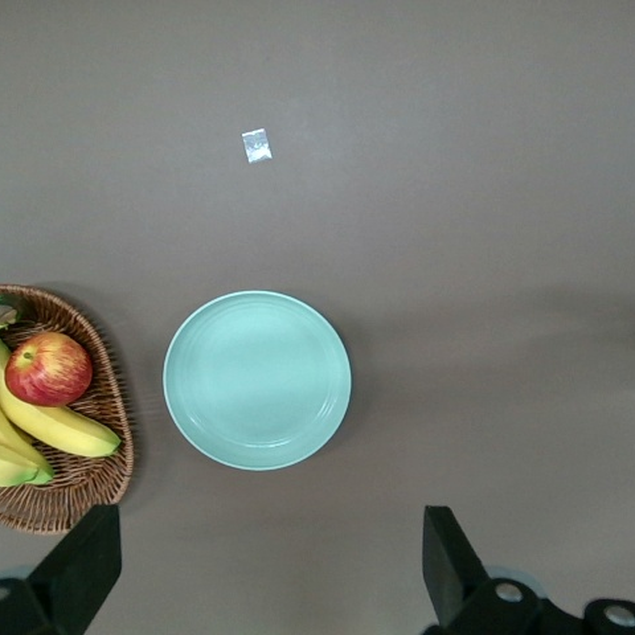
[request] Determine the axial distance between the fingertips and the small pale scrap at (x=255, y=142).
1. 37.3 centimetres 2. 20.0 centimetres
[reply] 1
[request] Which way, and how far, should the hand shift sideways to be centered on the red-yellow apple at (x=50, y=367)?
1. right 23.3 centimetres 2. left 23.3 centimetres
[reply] 2
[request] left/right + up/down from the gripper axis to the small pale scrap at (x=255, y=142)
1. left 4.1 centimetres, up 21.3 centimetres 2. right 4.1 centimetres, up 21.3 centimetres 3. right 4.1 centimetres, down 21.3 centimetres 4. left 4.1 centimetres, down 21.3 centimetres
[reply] 1
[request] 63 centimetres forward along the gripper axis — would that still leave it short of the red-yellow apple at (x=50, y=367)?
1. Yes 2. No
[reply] 2
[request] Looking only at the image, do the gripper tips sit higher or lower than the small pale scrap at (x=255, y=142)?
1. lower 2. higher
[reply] 1
